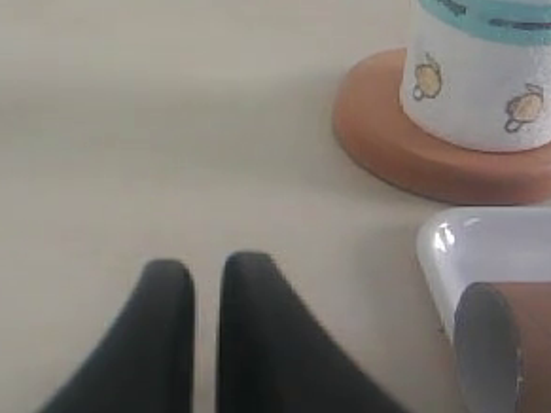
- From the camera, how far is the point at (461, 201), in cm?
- Seen from the camera, the point at (461, 201) lies at a depth of 45.7 cm.
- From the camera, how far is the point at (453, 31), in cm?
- Seen from the camera, the point at (453, 31) lies at a depth of 42.6 cm.
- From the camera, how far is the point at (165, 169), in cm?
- Seen from the camera, the point at (165, 169) lies at a depth of 46.2 cm.
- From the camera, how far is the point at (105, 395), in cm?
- Seen from the camera, the point at (105, 395) lies at a depth of 8.2 cm.
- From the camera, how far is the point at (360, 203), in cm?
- Seen from the camera, the point at (360, 203) lies at a depth of 45.3 cm.
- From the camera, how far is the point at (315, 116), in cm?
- Seen from the camera, the point at (315, 116) lies at a depth of 51.5 cm.
